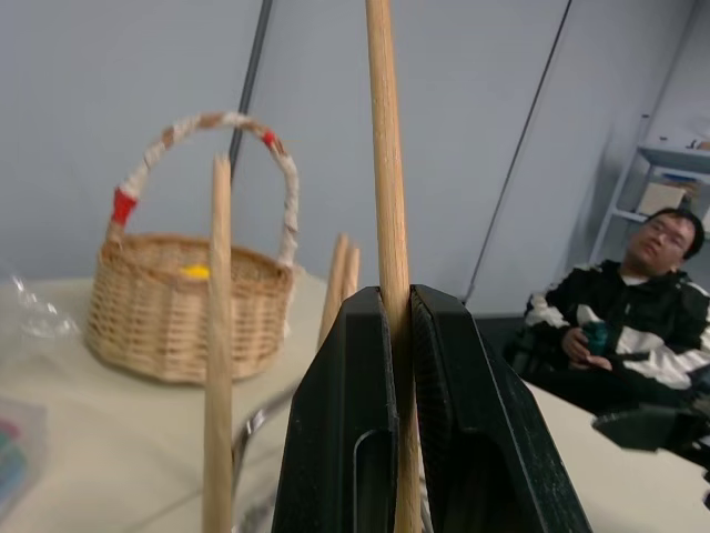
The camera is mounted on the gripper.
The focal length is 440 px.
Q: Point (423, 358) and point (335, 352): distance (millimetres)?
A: roughly 16 millimetres
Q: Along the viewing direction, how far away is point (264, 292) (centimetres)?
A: roughly 42.8 centimetres
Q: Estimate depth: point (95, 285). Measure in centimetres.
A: roughly 40.4 centimetres
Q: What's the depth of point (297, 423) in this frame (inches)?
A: roughly 2.5 inches
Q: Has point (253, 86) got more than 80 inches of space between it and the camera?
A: no
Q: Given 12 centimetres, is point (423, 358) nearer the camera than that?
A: yes
